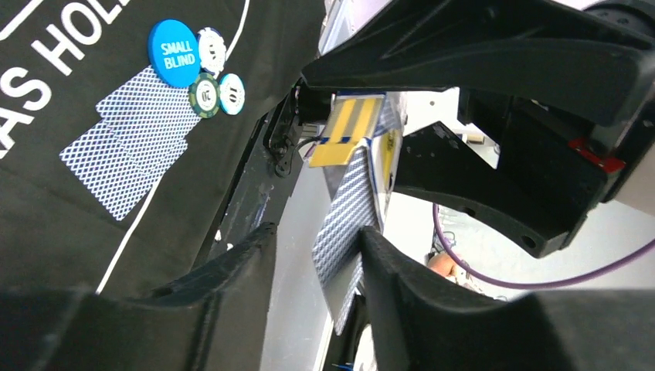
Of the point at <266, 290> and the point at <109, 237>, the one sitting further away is the point at <109, 237>.
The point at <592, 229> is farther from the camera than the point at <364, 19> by 1.601 m.
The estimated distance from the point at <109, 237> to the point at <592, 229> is 2.909 m.
